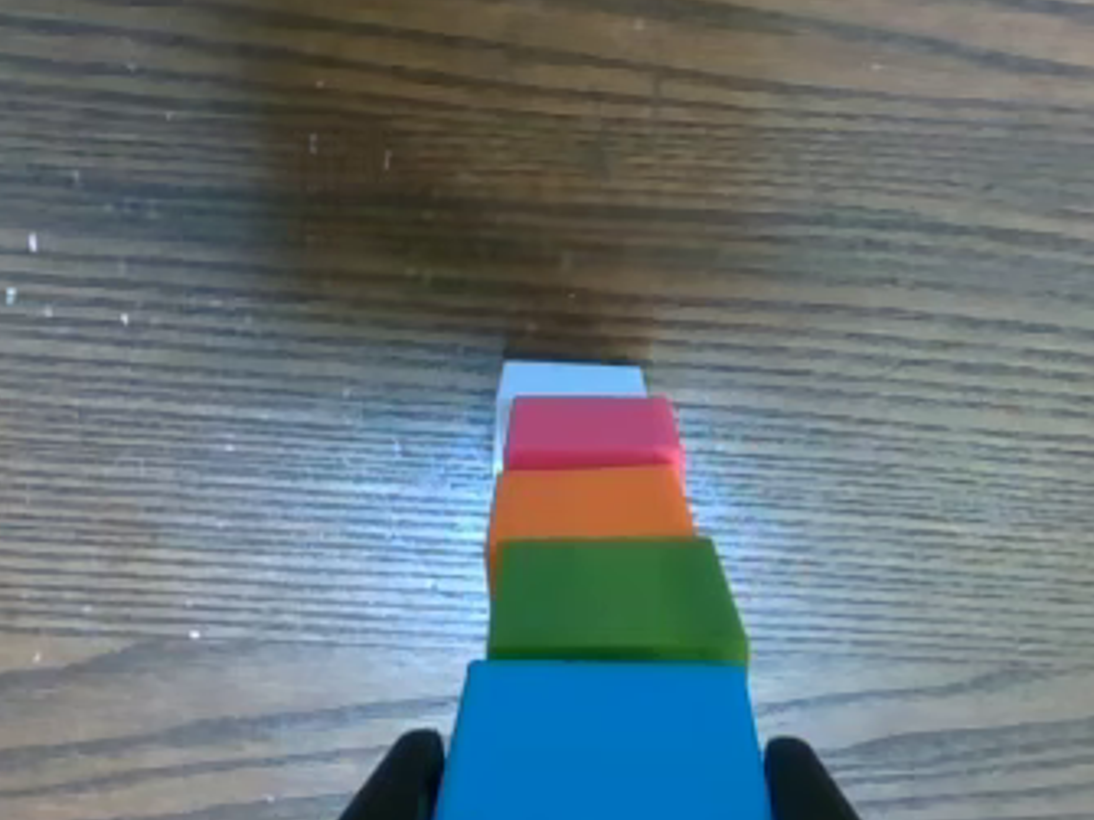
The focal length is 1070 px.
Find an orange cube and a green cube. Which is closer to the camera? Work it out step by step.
Orange cube: at (553, 504), depth ≈ 13.6 cm
Green cube: at (595, 599), depth ≈ 10.9 cm
Compare the depths: 10.9 < 13.6
Answer: green cube
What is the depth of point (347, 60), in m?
0.183
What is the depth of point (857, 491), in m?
0.211
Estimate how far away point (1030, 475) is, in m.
0.211
